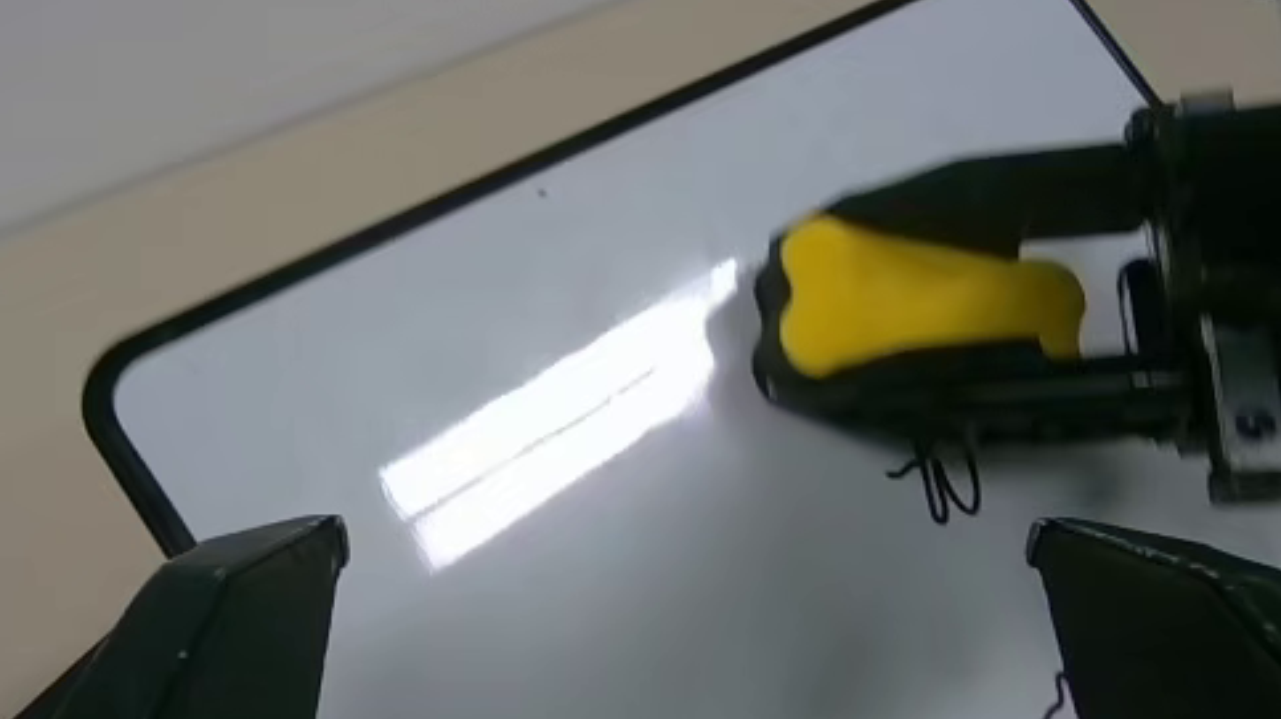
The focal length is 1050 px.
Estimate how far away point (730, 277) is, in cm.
21.4
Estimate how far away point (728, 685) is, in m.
0.184
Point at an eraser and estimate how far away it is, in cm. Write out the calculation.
Location: (916, 306)
Endpoints: (789, 297), (1083, 297)
Size in the image = 1083 − 789 = 294 px
Real size ≈ 5.9 cm
Distance from the camera = focal length × real size / size in the image = 1050 × 5.9 / 294 = 21.1 cm
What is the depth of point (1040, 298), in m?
0.206
